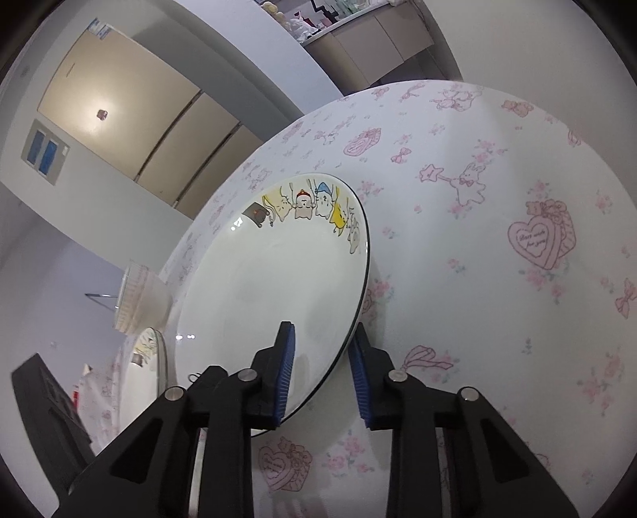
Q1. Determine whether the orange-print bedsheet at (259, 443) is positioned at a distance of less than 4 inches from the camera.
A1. I don't see the orange-print bedsheet anywhere in the frame.

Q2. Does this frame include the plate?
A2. Yes

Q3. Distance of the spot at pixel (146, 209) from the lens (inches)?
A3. ~54.2 inches

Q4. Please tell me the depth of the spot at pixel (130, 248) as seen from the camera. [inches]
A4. ~57.7 inches

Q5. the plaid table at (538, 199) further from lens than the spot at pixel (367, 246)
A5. No plaid table in view, so I can't say.

